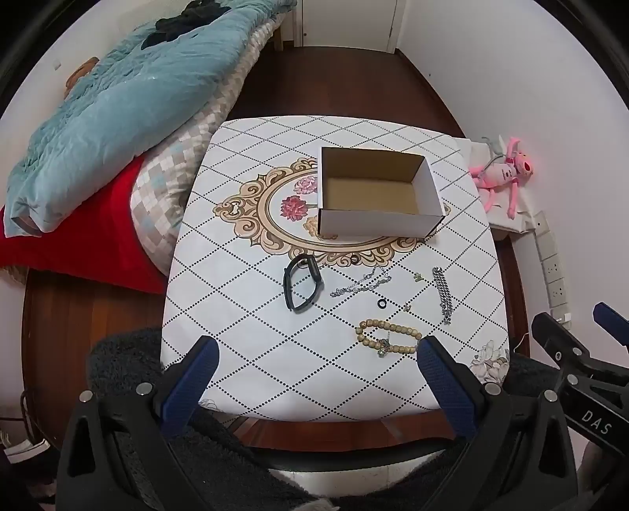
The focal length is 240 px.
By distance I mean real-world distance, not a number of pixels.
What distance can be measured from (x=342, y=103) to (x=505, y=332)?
1.322m

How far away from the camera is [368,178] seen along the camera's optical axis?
1.269ft

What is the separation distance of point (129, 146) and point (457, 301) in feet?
2.040

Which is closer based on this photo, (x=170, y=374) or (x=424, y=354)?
(x=170, y=374)

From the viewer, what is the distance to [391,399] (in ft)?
0.906

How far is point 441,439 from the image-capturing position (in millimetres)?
294

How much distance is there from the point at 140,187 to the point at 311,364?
0.419 meters

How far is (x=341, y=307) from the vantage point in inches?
12.52

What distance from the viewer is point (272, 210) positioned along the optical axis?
365mm

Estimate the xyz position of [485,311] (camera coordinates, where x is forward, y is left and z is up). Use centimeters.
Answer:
(31.6, -27.4, -7.2)

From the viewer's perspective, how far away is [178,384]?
0.225 ft

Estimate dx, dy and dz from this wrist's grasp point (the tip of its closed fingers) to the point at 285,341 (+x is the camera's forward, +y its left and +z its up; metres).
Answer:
(0.170, 0.039, -0.061)

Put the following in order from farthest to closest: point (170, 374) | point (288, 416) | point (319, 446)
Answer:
point (319, 446)
point (288, 416)
point (170, 374)

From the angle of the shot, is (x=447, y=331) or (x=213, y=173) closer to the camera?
(x=447, y=331)

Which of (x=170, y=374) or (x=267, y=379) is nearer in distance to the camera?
(x=170, y=374)

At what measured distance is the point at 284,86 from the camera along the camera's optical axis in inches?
46.43

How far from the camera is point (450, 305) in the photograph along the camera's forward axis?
318 mm

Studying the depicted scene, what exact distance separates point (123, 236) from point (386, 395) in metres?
0.522

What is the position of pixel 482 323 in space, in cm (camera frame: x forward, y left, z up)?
(31.0, -26.3, -8.9)

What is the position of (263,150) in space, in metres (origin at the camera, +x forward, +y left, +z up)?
(0.411, 0.100, 0.221)

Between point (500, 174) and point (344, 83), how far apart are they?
1.118m

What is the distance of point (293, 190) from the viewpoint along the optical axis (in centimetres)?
37.9

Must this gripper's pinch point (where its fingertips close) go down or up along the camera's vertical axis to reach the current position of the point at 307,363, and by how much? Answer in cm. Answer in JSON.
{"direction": "down", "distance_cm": 8.8}

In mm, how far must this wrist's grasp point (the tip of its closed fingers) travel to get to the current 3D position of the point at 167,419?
90

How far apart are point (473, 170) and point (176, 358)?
1016 mm

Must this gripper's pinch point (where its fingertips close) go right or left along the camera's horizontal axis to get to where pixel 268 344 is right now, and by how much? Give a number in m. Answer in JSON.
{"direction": "left", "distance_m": 0.062}

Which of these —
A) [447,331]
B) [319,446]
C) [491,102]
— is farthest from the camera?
[491,102]
